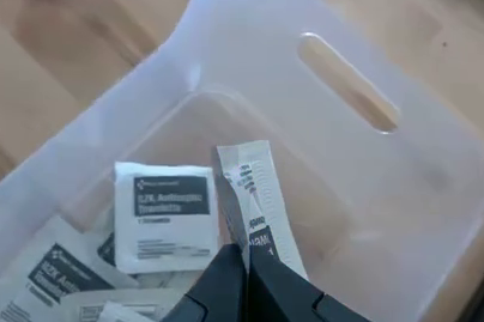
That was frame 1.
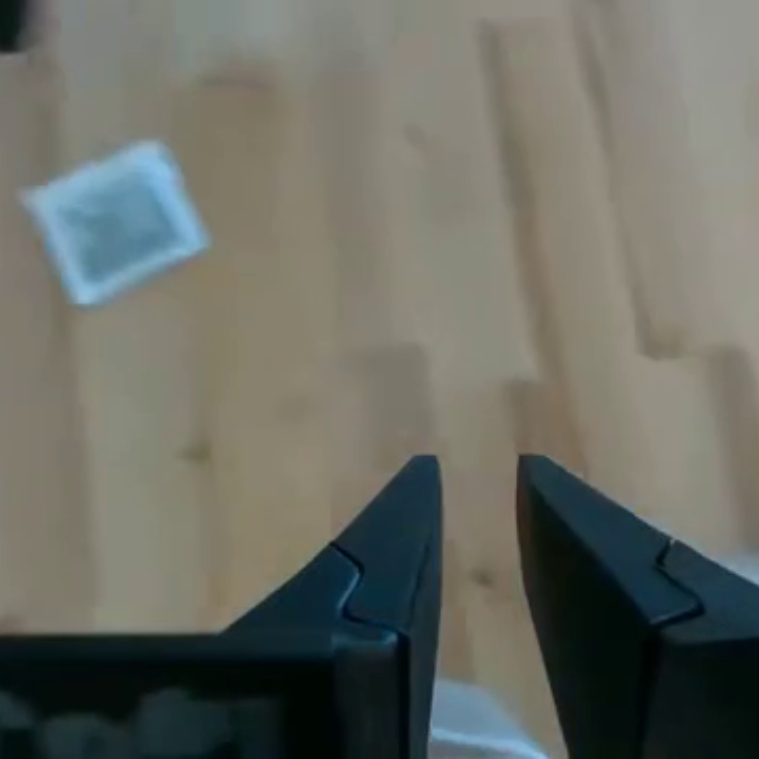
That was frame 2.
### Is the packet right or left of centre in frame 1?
Left

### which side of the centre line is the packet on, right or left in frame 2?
Left

